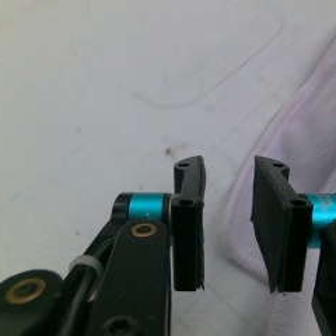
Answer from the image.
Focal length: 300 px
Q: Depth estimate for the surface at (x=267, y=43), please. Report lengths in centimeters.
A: 22.5 cm
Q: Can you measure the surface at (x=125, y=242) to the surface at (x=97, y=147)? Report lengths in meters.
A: 0.121 m
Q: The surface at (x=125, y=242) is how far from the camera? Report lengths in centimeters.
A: 6.9 cm
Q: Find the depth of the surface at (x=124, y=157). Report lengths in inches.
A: 7.0 in
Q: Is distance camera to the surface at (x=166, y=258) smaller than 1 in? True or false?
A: false
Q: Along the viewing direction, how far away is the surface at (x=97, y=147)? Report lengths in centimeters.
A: 18.2 cm
